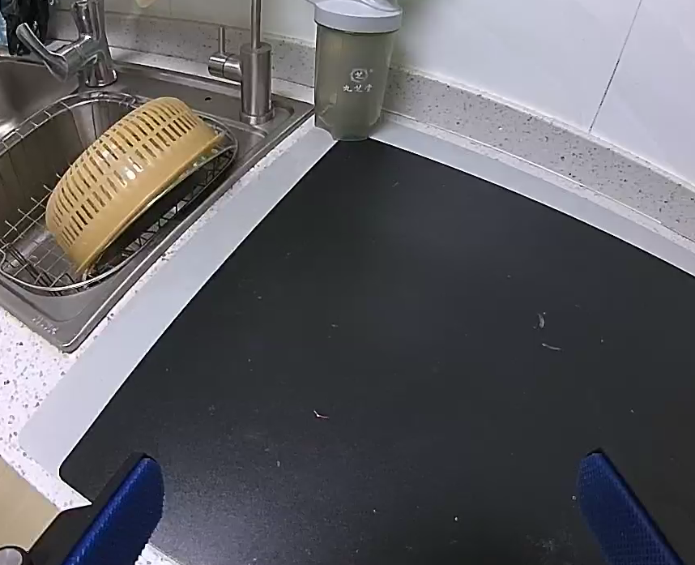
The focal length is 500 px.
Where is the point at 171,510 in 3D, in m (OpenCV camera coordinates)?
(-0.109, 0.137, 0.267)

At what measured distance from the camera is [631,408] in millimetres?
341

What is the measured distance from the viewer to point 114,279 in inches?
14.90

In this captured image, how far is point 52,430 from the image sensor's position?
0.954 feet

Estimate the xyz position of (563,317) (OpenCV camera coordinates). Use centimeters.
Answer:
(18.4, 2.8, 39.7)

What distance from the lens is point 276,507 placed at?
0.909 ft

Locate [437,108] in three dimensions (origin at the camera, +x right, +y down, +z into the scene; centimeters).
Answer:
(10.4, -20.7, 55.9)

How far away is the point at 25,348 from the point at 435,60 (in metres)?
0.507

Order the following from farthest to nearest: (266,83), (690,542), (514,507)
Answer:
(266,83) → (514,507) → (690,542)

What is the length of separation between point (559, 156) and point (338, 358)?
1.195ft

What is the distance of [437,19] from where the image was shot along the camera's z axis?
0.493 meters

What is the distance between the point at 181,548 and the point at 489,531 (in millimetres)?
190

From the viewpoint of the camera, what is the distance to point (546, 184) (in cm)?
52.6

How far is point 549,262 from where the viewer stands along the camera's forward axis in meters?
0.441

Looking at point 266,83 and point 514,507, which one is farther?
point 266,83

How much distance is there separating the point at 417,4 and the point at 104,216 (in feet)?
1.291

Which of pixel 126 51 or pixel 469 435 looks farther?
pixel 126 51

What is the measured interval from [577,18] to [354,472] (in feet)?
1.550

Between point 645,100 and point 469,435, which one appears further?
point 645,100

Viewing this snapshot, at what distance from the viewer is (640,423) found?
332 millimetres

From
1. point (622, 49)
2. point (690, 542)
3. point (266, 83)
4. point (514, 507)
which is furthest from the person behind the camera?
point (266, 83)

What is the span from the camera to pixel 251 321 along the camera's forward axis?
366 mm

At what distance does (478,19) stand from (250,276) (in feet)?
1.192
